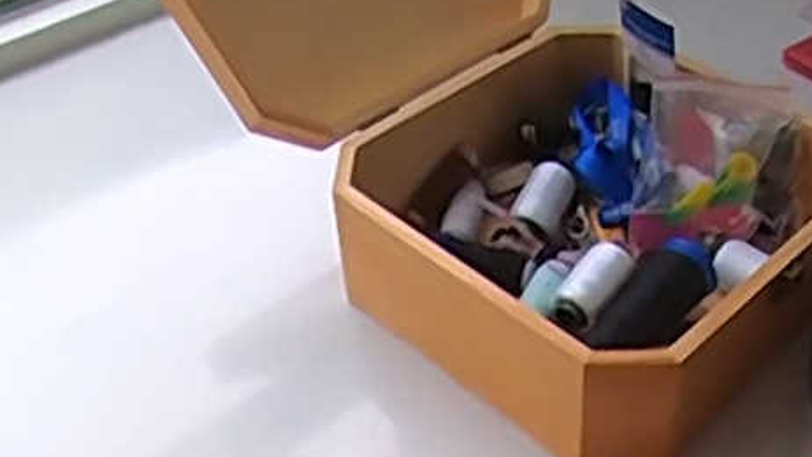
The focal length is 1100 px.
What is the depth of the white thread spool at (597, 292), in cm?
61.5
